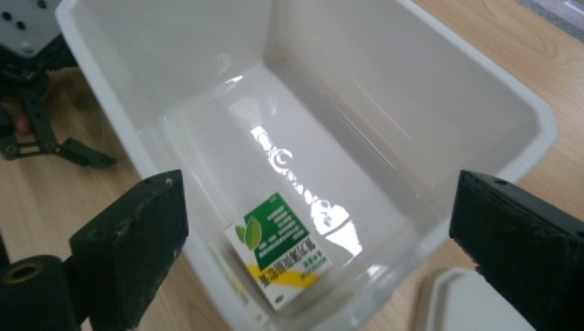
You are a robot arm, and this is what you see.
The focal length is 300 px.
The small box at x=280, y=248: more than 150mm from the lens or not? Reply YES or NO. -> YES
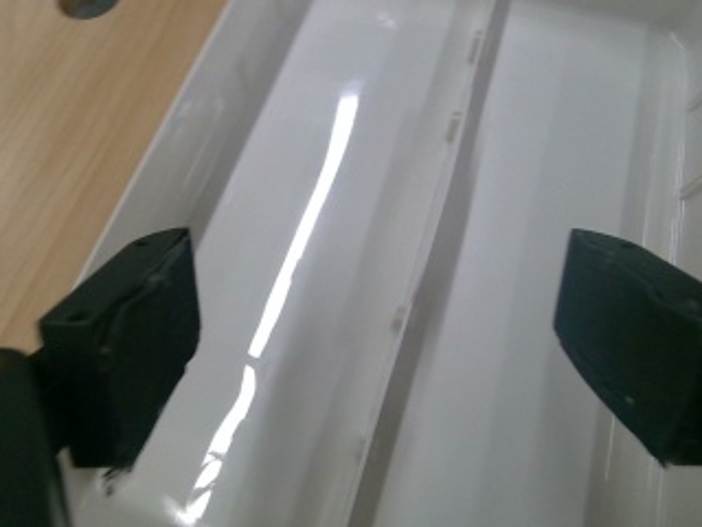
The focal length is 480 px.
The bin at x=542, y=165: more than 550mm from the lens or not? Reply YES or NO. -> NO
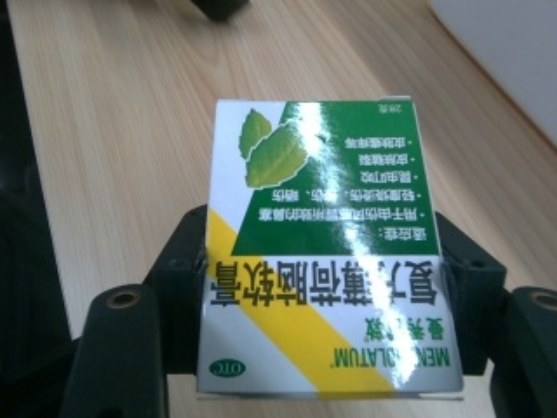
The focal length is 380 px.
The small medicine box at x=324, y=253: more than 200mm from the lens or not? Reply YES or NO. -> NO
